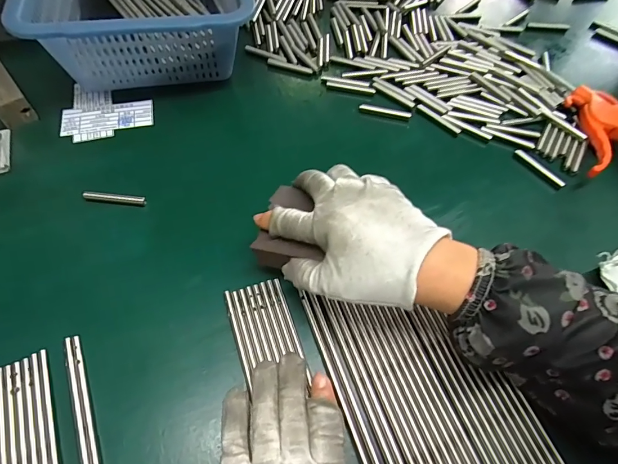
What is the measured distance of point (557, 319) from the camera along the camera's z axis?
20.8 centimetres

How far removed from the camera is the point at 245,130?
461 millimetres

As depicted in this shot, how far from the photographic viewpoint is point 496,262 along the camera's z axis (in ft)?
0.76

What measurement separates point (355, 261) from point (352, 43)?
0.37m

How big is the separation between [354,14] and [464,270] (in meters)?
0.45

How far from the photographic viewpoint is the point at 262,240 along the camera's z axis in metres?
0.30

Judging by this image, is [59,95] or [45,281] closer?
[45,281]

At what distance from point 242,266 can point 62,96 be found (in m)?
0.29

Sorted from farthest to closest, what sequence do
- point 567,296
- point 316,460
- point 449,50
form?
1. point 449,50
2. point 316,460
3. point 567,296

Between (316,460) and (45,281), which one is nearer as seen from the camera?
(316,460)

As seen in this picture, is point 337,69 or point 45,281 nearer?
point 45,281

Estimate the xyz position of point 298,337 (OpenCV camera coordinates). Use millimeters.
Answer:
(-8, 83, 298)

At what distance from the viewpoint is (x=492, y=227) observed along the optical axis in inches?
14.39

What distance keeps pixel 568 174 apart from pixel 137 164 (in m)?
0.47

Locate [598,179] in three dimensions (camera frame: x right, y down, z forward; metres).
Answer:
(0.303, -0.055, 0.398)

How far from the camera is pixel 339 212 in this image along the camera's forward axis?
0.26 metres

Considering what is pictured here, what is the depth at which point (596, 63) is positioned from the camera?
542 mm

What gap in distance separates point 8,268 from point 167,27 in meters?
0.28

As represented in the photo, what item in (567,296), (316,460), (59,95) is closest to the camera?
(567,296)

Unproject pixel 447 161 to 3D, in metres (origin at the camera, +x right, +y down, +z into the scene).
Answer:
(0.149, -0.076, 0.409)

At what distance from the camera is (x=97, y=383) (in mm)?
369

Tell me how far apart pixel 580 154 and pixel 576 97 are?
0.08 metres

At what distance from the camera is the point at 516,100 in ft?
1.45
